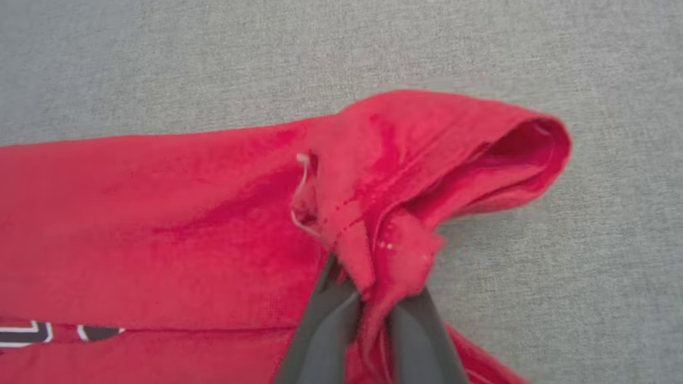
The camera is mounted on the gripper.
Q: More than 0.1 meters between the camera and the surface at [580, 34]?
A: Yes.
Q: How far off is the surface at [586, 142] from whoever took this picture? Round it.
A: 0.16 meters.
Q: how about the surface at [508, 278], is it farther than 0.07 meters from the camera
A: Yes.
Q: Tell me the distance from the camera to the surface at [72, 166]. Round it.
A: 0.19 meters.
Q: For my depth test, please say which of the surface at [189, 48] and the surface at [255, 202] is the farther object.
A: The surface at [189, 48].
